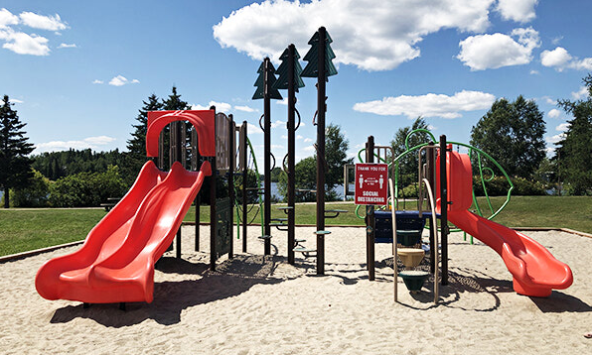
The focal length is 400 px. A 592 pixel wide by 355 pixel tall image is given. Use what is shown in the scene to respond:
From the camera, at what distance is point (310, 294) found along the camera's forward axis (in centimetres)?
639

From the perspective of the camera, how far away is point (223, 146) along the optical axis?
8.50 m

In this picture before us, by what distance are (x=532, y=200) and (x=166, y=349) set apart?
904 inches

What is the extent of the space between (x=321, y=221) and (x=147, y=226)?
304cm

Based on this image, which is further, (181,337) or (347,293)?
(347,293)

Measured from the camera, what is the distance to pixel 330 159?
1683 inches

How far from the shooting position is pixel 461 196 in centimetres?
720

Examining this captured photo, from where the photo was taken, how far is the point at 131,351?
14.1 ft

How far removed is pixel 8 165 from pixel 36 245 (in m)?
33.2

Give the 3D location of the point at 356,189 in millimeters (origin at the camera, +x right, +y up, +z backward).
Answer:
(1046, -216, -7027)

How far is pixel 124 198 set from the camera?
7.11 metres

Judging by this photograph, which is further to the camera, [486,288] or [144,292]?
[486,288]

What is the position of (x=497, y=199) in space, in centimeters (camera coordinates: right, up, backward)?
(1187, -132, -2383)

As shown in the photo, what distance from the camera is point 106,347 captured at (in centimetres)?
439

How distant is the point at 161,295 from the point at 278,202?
26.3 metres

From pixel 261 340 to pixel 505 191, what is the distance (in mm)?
28693

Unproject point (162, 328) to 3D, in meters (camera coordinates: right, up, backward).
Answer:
(-1.64, -1.86, -4.97)

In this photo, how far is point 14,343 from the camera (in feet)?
15.1

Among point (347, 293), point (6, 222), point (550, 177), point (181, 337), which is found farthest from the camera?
point (550, 177)

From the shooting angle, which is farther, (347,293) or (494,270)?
(494,270)

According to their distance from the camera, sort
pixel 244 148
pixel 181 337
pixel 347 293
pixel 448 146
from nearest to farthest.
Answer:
1. pixel 181 337
2. pixel 347 293
3. pixel 448 146
4. pixel 244 148

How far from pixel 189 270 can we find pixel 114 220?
2.02m

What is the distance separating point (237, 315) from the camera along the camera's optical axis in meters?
5.37
